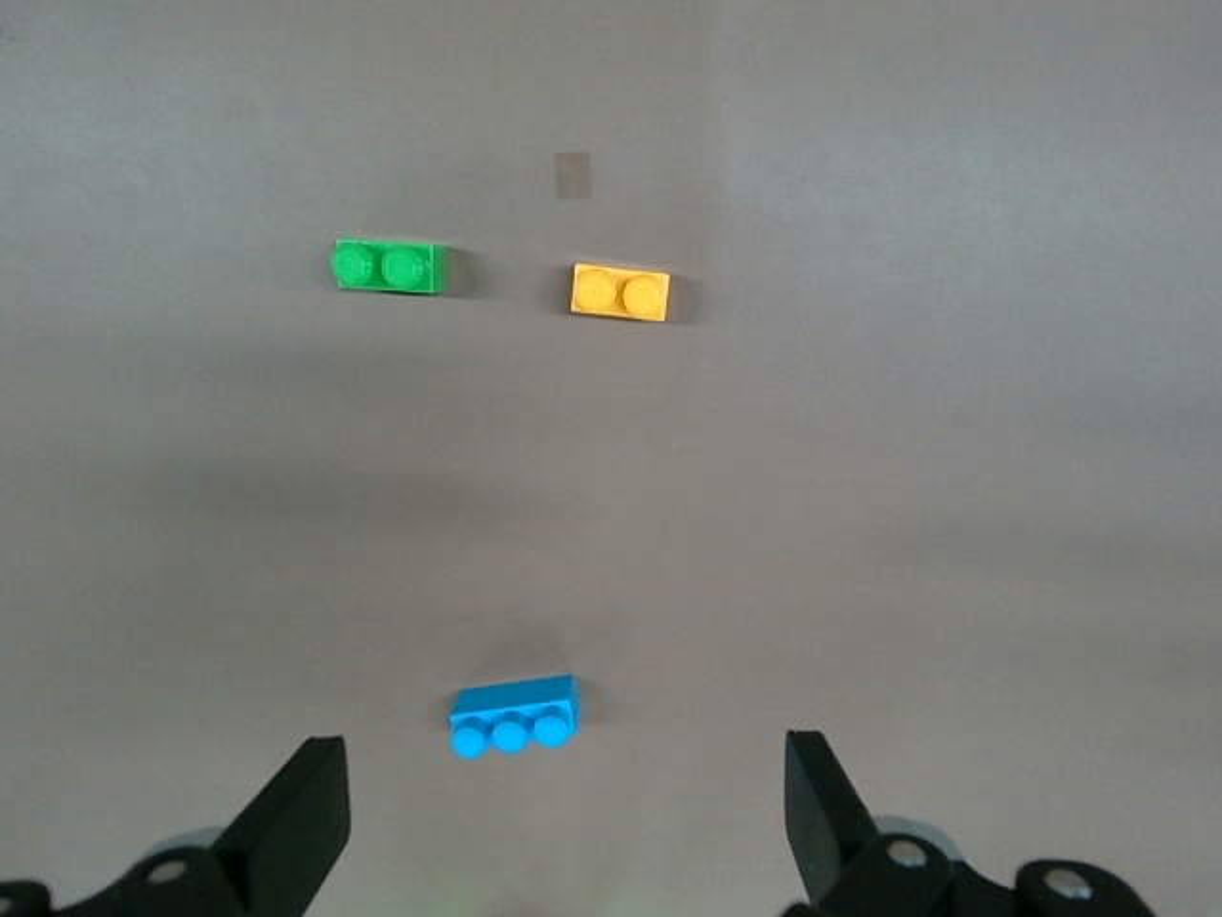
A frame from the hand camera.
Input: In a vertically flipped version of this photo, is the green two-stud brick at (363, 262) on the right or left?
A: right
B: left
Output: B: left
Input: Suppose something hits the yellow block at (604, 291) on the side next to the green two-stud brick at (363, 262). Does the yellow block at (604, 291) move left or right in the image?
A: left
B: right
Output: B: right
